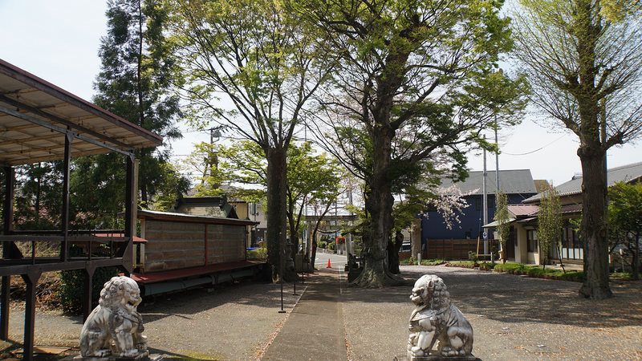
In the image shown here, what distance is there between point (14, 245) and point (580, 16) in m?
14.2

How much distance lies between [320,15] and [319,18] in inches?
4.4

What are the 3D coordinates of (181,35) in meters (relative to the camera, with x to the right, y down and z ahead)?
(-6.07, -6.32, 18.23)

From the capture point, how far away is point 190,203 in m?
22.9

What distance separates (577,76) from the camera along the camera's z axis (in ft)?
36.5

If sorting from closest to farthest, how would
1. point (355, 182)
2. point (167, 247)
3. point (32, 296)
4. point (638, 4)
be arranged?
point (32, 296)
point (638, 4)
point (167, 247)
point (355, 182)

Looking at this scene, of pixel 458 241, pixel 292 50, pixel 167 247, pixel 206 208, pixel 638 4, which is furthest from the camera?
pixel 458 241

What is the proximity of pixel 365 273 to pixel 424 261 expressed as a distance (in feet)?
60.8

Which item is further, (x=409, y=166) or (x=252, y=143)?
(x=252, y=143)

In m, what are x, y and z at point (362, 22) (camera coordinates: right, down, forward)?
(1.55, -5.91, 15.69)

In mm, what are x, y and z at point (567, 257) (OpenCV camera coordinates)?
(13202, 4143, 22375)

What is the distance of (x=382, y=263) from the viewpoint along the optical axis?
16656 millimetres

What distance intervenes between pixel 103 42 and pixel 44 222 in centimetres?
859

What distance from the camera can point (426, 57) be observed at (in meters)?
14.8

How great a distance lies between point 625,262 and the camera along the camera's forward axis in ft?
54.2

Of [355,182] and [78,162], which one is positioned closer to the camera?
[78,162]

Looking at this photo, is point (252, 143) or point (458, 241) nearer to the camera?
point (252, 143)

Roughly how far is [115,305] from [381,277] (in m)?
12.5

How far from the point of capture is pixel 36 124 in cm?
696

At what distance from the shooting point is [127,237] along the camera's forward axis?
8070mm

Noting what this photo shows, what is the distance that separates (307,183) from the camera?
2388cm

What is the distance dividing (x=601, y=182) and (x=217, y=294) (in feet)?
40.2

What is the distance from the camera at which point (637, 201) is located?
1396cm
